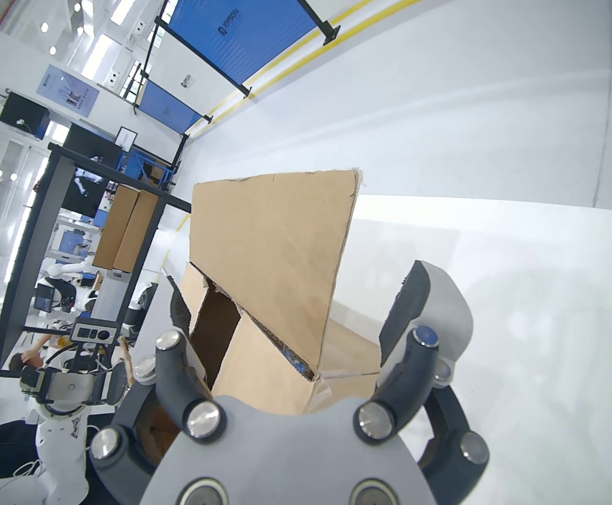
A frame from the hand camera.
Input: what is distance of point (247, 230) to the camera
A: 4.2 cm B: 39.0 cm C: 8.9 cm D: 18.6 cm
Output: D
Input: what depth is point (333, 259) at
A: 12.7 cm B: 8.5 cm C: 19.2 cm D: 28.9 cm
Output: A
Input: How far away from the viewer does point (443, 419) sit?
A: 4.6 cm B: 7.0 cm
Output: B
Input: Checking: how far is point (381, 233) from my camera right now?
A: 32.1 cm B: 62.3 cm
Output: A
Input: If you measured straight from point (443, 419) to point (438, 88) with a ruler, what would you get?
A: 203.4 cm B: 92.1 cm C: 302.3 cm D: 136.9 cm
Output: D
